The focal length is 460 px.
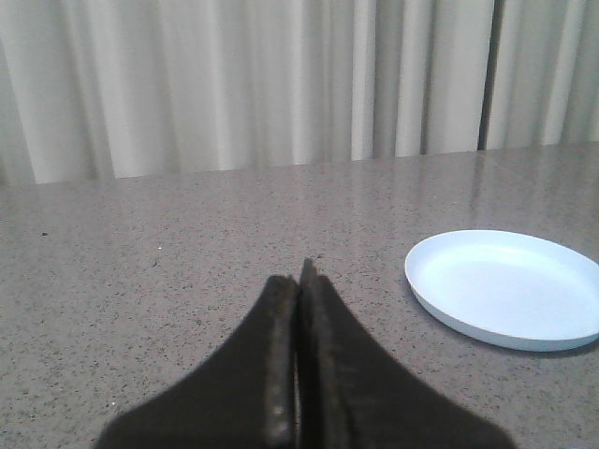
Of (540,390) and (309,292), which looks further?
(540,390)

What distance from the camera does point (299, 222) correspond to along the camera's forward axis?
0.597 m

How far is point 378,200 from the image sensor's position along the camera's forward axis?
654mm

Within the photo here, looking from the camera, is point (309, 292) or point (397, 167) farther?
point (397, 167)

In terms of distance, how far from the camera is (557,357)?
0.355 m

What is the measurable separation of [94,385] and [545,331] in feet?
1.170

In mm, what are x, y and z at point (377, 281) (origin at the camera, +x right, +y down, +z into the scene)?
(78, 78, 462)

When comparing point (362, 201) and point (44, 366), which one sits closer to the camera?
point (44, 366)

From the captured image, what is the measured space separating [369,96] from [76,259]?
527 mm

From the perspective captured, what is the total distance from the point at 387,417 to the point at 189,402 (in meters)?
0.027

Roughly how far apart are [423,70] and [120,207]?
551 millimetres

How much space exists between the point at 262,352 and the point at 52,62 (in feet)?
2.541

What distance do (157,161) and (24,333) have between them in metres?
0.434

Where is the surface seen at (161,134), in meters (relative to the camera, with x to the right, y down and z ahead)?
(-0.236, -0.118, 0.783)

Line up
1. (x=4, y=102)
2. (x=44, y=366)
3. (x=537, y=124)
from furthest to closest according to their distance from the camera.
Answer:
(x=537, y=124) → (x=4, y=102) → (x=44, y=366)

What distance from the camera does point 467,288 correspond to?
44.0 cm

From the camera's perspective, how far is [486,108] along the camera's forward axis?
2.810 ft

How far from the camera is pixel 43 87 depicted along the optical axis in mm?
719

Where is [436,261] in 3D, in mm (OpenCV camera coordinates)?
(142, 60, 481)

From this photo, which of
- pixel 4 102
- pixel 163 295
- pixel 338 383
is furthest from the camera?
pixel 4 102

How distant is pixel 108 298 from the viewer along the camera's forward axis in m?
0.451

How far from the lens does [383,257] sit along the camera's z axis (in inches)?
19.90

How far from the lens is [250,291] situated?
1.485 feet
